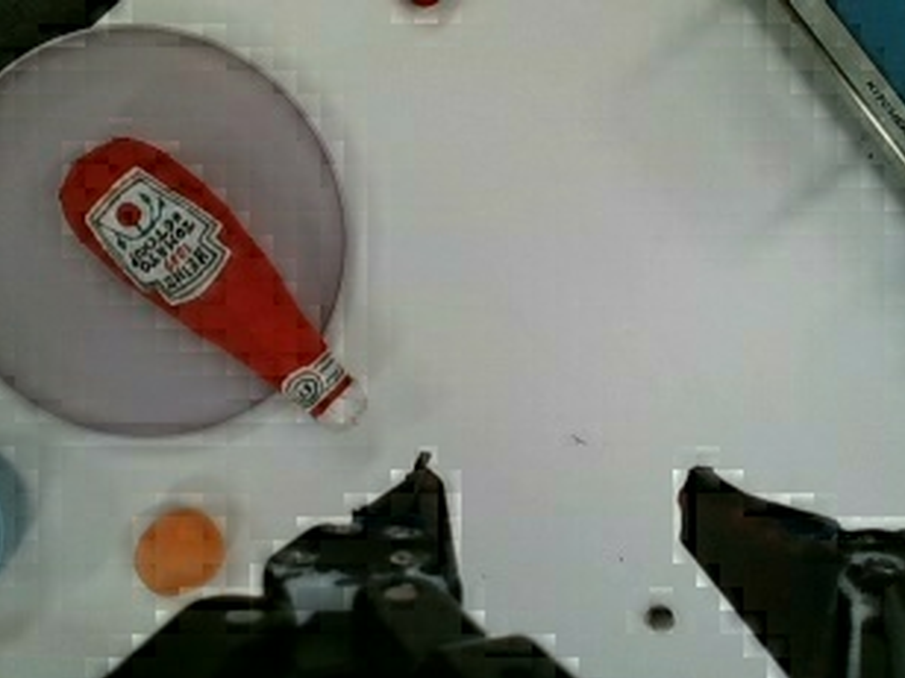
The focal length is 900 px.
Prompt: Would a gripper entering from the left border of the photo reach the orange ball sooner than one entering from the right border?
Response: Yes.

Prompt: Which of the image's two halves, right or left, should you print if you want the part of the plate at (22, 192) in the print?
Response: Left.

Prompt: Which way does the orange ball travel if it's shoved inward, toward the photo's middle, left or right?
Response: Right.

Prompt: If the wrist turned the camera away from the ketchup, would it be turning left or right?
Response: Right.

